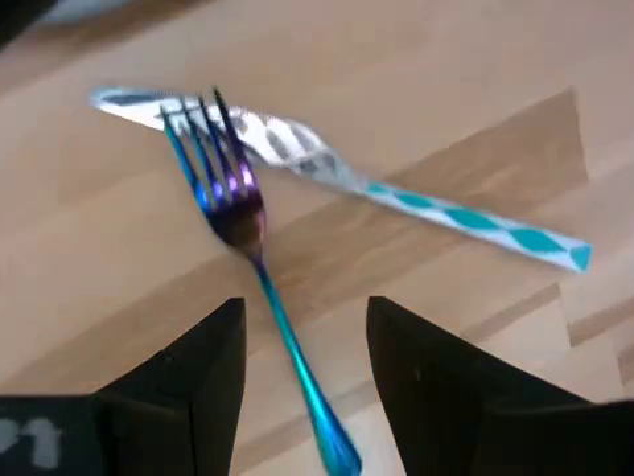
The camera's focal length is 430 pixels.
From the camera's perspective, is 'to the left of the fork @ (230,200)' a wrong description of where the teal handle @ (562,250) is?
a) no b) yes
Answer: b
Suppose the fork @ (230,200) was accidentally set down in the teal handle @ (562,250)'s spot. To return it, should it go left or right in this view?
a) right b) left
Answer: b
